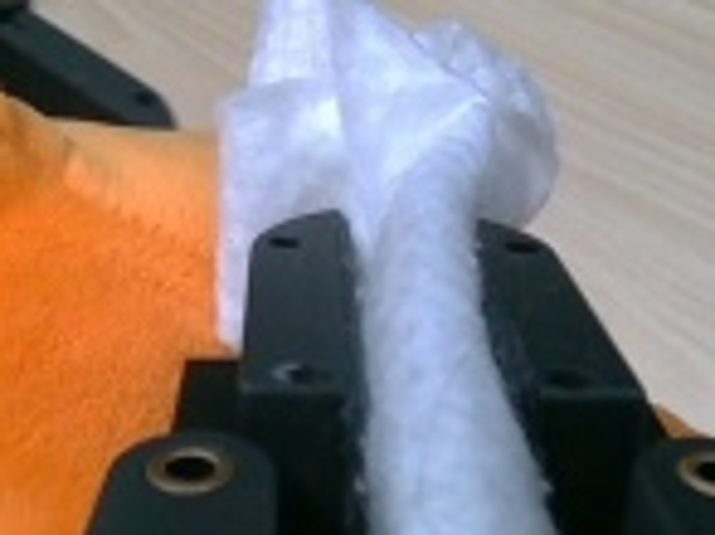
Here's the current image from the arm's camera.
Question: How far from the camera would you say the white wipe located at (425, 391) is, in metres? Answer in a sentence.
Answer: In this image, the depth of the white wipe located at (425, 391) is roughly 0.083 metres.

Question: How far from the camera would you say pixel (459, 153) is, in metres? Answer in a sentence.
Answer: In this image, the depth of pixel (459, 153) is roughly 0.129 metres.

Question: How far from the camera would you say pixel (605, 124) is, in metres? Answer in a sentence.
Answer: In this image, the depth of pixel (605, 124) is roughly 0.293 metres.

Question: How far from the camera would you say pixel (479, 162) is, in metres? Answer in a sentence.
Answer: In this image, the depth of pixel (479, 162) is roughly 0.132 metres.

